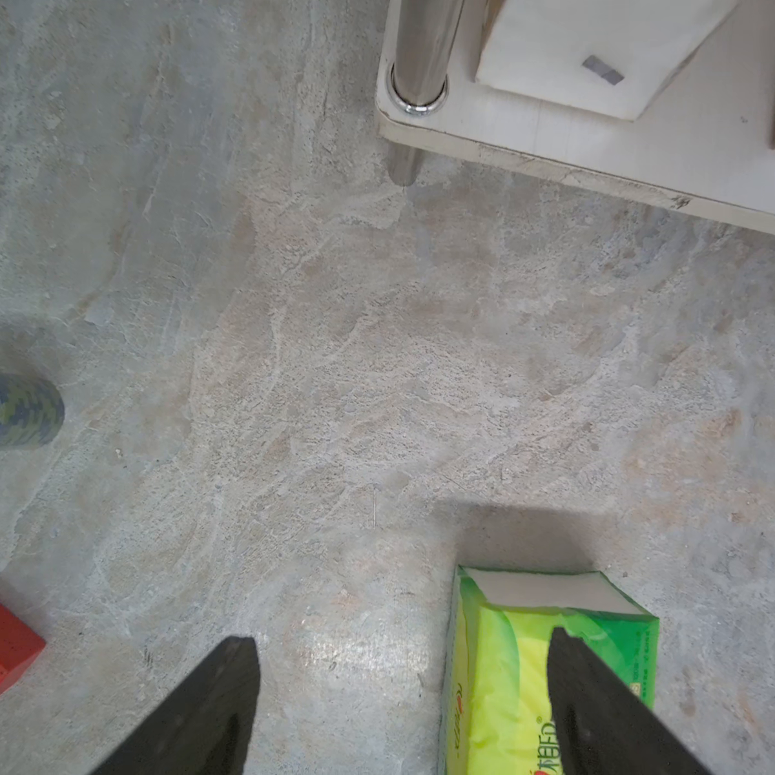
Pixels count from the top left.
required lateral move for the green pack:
Right.
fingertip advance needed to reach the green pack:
8.9 cm.
